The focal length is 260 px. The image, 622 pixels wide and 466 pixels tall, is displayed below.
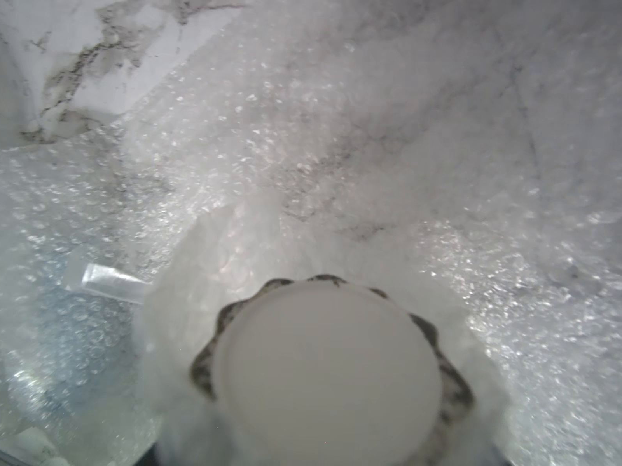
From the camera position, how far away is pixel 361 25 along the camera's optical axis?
0.140m

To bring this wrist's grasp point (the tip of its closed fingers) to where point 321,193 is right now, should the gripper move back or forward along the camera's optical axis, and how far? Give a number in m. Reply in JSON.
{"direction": "forward", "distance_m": 0.069}

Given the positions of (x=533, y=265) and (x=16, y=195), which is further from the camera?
(x=16, y=195)

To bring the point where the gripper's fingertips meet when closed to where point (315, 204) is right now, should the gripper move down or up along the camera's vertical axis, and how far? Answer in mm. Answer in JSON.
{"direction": "up", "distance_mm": 65}

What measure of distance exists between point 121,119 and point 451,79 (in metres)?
0.228

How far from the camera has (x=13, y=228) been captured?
0.182m

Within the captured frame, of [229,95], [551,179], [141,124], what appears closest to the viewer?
[551,179]

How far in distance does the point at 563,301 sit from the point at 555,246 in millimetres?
28

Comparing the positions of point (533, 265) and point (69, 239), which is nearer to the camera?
point (533, 265)

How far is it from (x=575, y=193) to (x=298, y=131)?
0.481 feet

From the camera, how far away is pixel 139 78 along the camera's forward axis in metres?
0.186

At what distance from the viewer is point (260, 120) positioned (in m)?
0.167

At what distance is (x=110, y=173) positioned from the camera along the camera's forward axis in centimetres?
20.8

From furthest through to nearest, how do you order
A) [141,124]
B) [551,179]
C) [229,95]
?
[141,124]
[229,95]
[551,179]

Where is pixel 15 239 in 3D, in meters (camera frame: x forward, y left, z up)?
(0.182, 0.210, -0.004)

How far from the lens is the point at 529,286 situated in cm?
14.3

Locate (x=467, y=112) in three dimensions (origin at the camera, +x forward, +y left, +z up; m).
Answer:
(0.134, -0.080, 0.058)

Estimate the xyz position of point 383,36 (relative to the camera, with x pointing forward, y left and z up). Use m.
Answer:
(0.138, -0.039, 0.098)

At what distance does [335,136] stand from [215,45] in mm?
97

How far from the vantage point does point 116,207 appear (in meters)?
0.211

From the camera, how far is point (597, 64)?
117mm

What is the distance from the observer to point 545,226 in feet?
0.444

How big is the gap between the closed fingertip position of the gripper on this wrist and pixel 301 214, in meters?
0.096

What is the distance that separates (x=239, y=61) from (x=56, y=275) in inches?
7.09

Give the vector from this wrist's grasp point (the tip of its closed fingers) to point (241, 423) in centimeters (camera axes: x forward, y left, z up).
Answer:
(-3.5, 1.5, 0.7)

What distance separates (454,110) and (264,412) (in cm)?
15.0

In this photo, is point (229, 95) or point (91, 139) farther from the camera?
point (91, 139)
